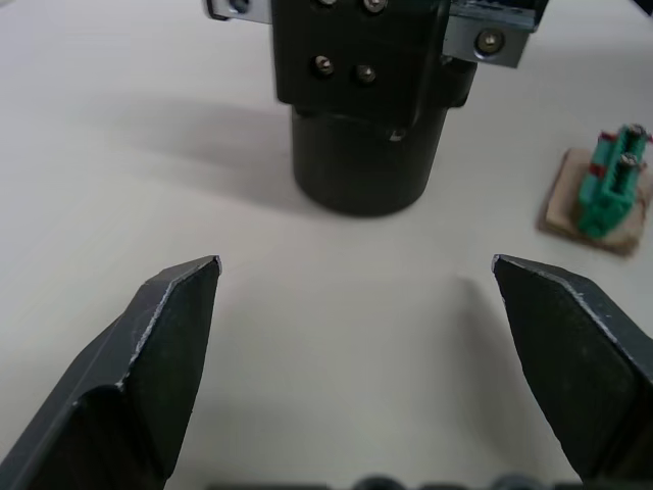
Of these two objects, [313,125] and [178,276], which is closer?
[178,276]

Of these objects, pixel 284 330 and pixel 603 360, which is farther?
pixel 284 330

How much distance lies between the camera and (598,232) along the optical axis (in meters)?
0.117

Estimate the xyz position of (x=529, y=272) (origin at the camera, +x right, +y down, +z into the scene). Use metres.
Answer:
(0.043, 0.006, 0.084)

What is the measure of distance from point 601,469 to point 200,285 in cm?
7.9

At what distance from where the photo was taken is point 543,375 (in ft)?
0.250

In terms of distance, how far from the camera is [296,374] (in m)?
0.089

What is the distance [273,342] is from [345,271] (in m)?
0.028

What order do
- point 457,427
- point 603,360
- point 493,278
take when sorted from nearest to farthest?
point 603,360 → point 457,427 → point 493,278

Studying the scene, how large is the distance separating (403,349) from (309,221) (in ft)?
0.159

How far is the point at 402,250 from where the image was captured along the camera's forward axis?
0.115 m

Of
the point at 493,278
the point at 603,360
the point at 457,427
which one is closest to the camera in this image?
the point at 603,360

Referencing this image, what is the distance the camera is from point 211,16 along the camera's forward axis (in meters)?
0.095

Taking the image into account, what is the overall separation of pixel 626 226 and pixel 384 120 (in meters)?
0.088

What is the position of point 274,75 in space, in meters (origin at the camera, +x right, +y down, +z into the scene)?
(-0.011, -0.037, 0.089)

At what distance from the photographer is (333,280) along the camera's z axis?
10.7cm

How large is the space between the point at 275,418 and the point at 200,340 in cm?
2.2

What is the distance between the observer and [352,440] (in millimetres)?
80

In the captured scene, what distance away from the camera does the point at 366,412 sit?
0.084 meters

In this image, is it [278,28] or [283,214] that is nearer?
[278,28]

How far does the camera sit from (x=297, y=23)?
0.079 m

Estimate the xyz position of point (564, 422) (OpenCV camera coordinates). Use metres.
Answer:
(0.042, 0.031, 0.070)

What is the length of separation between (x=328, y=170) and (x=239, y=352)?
0.055m
